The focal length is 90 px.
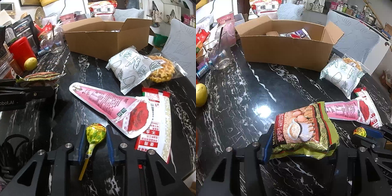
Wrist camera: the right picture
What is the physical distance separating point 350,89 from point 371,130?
10.2 centimetres

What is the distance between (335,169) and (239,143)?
5.80 inches

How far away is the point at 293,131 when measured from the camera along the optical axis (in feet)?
0.270

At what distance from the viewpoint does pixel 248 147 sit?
6.6cm

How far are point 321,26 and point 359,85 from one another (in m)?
0.282

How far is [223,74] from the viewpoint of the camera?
20.9cm

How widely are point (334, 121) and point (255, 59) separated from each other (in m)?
0.249

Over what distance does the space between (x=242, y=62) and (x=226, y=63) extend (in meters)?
0.068

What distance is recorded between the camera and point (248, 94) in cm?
17.8

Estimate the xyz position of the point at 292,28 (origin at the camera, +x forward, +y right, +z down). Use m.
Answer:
(0.321, -0.006, -0.305)

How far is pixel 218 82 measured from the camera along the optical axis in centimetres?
19.0

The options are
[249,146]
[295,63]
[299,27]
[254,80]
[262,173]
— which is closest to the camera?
[249,146]

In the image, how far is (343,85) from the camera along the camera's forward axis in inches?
7.17

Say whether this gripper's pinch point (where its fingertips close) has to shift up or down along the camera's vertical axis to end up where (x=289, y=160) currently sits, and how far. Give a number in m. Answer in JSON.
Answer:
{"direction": "down", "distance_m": 0.055}

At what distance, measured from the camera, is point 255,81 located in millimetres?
198

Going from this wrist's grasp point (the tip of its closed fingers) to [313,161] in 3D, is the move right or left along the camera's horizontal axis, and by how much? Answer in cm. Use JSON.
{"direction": "right", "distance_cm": 3.0}

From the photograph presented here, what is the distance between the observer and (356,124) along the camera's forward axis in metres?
0.158

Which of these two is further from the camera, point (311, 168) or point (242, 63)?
point (242, 63)

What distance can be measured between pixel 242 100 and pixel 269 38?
14.5cm

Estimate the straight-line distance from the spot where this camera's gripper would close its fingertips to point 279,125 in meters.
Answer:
0.043

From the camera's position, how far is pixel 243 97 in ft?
0.569

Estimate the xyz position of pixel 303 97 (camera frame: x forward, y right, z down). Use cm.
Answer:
(18.4, 1.9, -0.1)

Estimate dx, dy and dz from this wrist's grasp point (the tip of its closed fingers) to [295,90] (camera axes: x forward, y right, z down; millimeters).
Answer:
(63, 3, -55)

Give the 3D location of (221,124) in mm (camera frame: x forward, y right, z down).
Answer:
(135, -144, 50)

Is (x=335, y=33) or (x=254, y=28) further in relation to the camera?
(x=254, y=28)

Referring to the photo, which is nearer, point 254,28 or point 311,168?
point 311,168

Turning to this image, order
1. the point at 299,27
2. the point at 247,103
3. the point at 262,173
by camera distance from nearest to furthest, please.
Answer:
the point at 262,173, the point at 247,103, the point at 299,27
